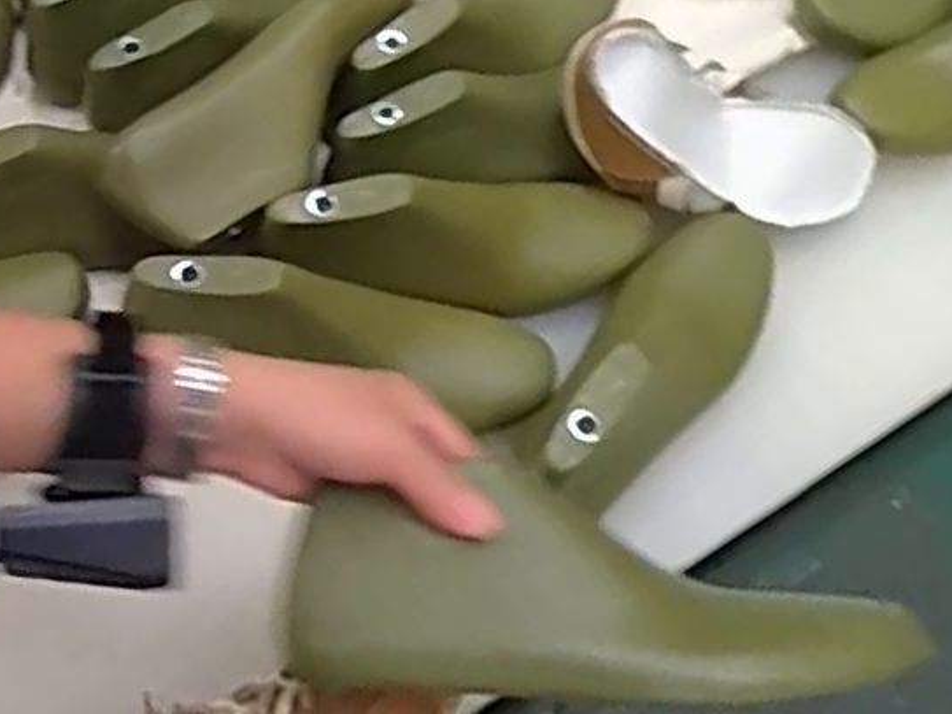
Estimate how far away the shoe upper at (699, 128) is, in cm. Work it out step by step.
Endpoints: (566, 67), (862, 201)
Physical size ≈ 20.1 cm
Apparent size = √((862 − 566)² + (201 − 67)²) = 325 px
Focal length ≈ 1200 px
Depth = focal length × physical size ÷ apparent size = 1200 × 20.1 ÷ 325 = 74.2 cm
